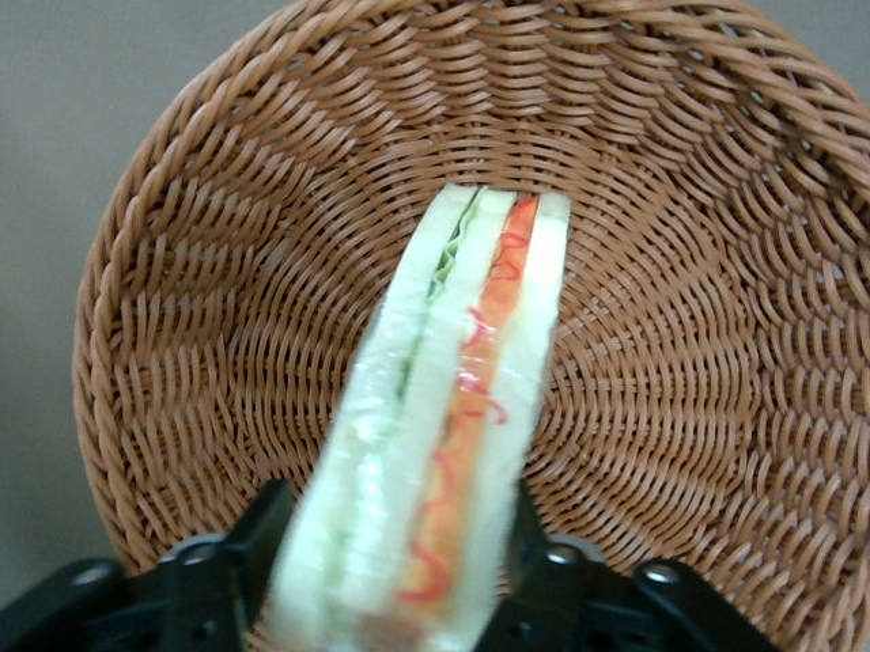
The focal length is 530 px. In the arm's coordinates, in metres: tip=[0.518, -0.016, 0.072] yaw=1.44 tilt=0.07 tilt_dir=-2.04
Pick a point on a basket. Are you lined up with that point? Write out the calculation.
Basket: at (205, 272)
Where the gripper would land: (399, 501)
Error right in the picture ≈ -0.079 m
Error up in the picture ≈ 0.070 m
Picture right, in the arm's axes = (cos(yaw), sin(yaw)) = (cos(1.44), sin(1.44)) = (0.130, 0.991)
Picture up, in the arm's axes = (-sin(yaw), cos(yaw)) = (-0.991, 0.130)
Move = error right * picture right + error up * picture up = -0.079 * (0.130, 0.991) + 0.070 * (-0.991, 0.130) = (-0.080, -0.069) m
New position = tip + move = (0.518, -0.016) + (-0.080, -0.069) = (0.438, -0.085) m
Length of the move = sqrt((-0.080)^2 + (-0.069)^2) = 0.106 m
Lined up (within 0.02 m)? 0.106 >= 0.02, so no
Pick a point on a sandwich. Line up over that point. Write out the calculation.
Sandwich: at (462, 394)
Where the gripper would land: (399, 501)
Error right in the picture ≈ 0.019 m
Error up in the picture ≈ 0.038 m
Picture right, in the arm's axes = (cos(yaw), sin(yaw)) = (cos(1.44), sin(1.44)) = (0.130, 0.991)
Picture up, in the arm's axes = (-sin(yaw), cos(yaw)) = (-0.991, 0.130)
Move = error right * picture right + error up * picture up = 0.019 * (0.130, 0.991) + 0.038 * (-0.991, 0.130) = (-0.035, 0.024) m
New position = tip + move = (0.518, -0.016) + (-0.035, 0.024) = (0.483, 0.008) m
Length of the move = sqrt((-0.035)^2 + 0.024^2) = 0.042 m
Lined up before moving (within 0.02 m)? 0.042 >= 0.02, so no
